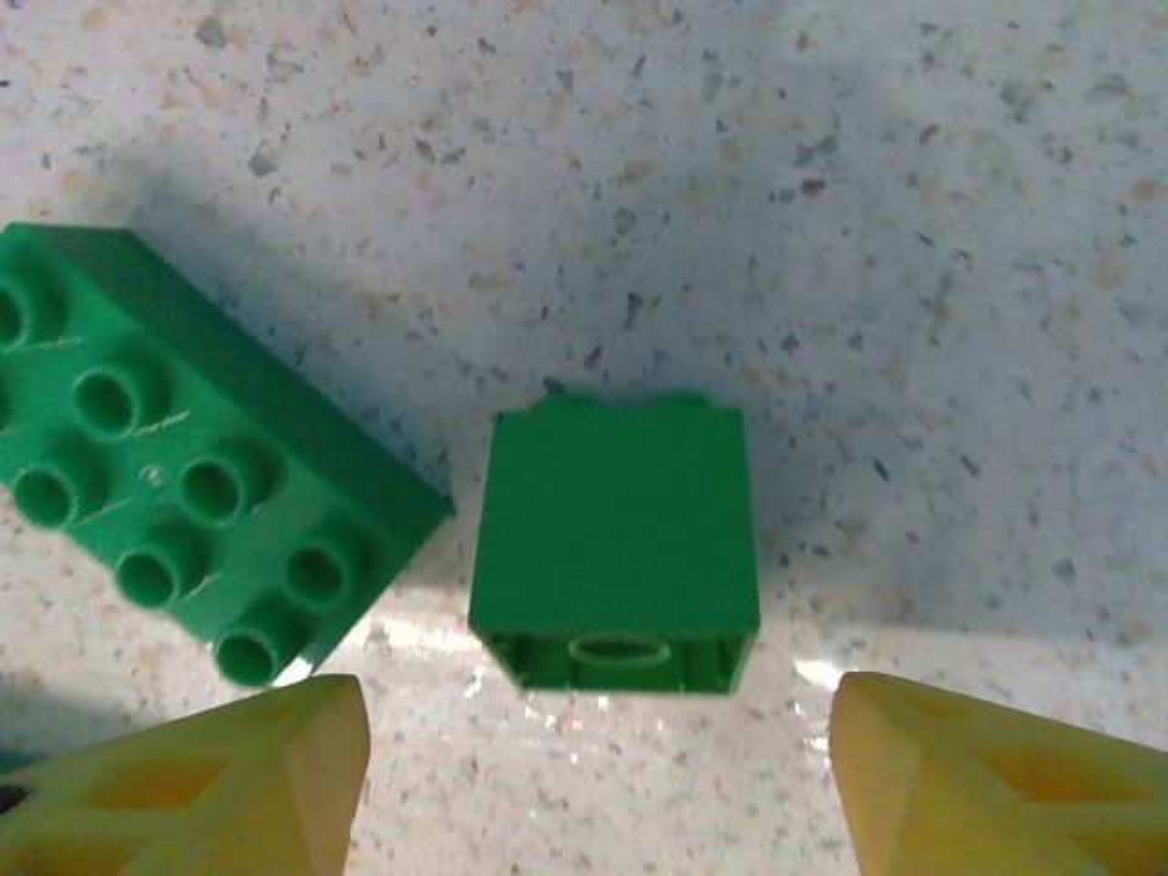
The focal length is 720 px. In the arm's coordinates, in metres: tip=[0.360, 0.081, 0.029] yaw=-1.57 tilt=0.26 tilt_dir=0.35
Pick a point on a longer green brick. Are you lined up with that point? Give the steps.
Longer green brick: pixel (183, 471)
Going straight down, the gripper lands at: (600, 686)
Error right in the image ≈ -0.050 m
Error up in the image ≈ 0.032 m
Image right, in the arm's axes = (cos(yaw), sin(yaw)) = (cos(-1.57), sin(-1.57)) = (0.001, -1.000)
Image up, in the arm's axes = (-sin(yaw), cos(yaw)) = (1.000, 0.001)
Move = error right × image right + error up × image up = -0.050 × (0.001, -1.000) + 0.032 × (1.000, 0.001) = (0.032, 0.050) m
Target = tip + move = (0.360, 0.081) + (0.032, 0.050) = (0.392, 0.131) m
Distance to move = √(0.032² + 0.050²) = 0.059 m
Lined up (within 0.02 m)? 0.059 ≥ 0.02, so no
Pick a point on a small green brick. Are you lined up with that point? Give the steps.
Small green brick: pixel (615, 544)
Going straight down, the gripper lands at: (600, 686)
Error right in the image ≈ 0.003 m
Error up in the image ≈ 0.025 m
Image right, in the arm's axes = (cos(yaw), sin(yaw)) = (cos(-1.57), sin(-1.57)) = (0.001, -1.000)
Image up, in the arm's axes = (-sin(yaw), cos(yaw)) = (1.000, 0.001)
Move = error right × image right + error up × image up = 0.003 × (0.001, -1.000) + 0.025 × (1.000, 0.001) = (0.025, -0.003) m
Target = tip + move = (0.360, 0.081) + (0.025, -0.003) = (0.385, 0.078) m
Distance to move = √(0.025² + (-0.003)²) = 0.025 m
Lined up (within 0.02 m)? 0.025 ≥ 0.02, so no
